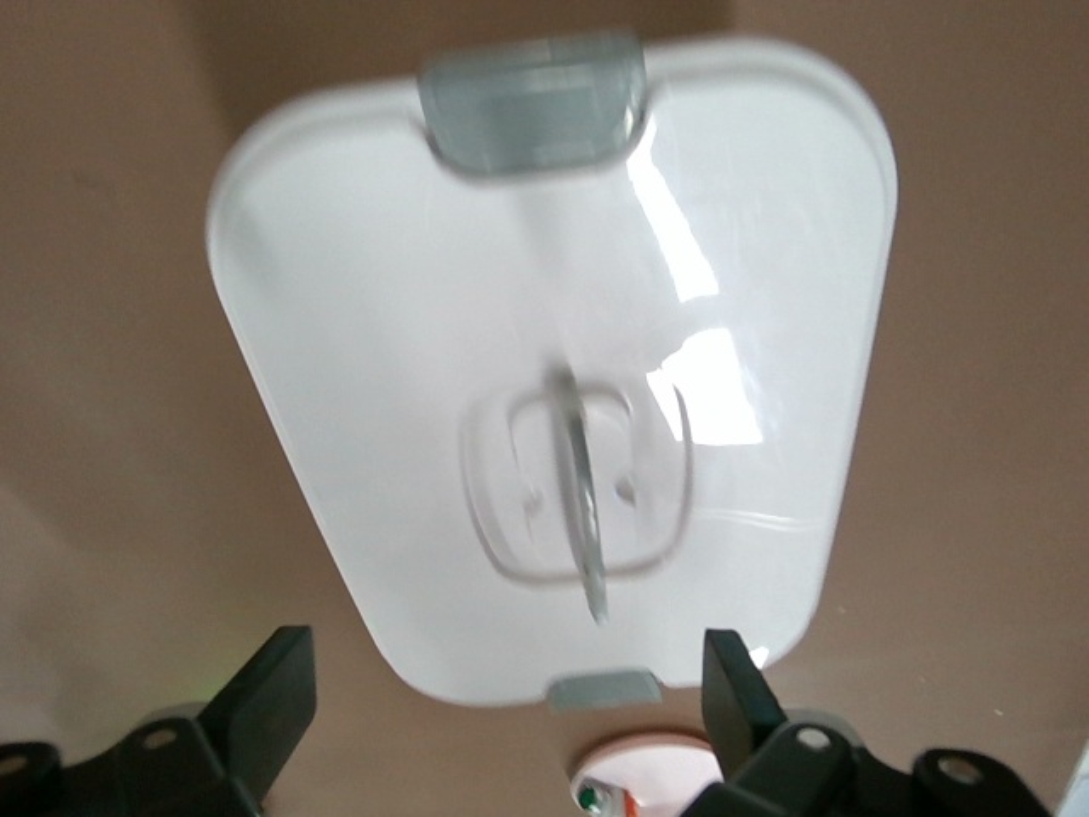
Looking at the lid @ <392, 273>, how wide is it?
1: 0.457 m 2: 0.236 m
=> 2: 0.236 m
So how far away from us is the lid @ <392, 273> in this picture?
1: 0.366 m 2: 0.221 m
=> 2: 0.221 m
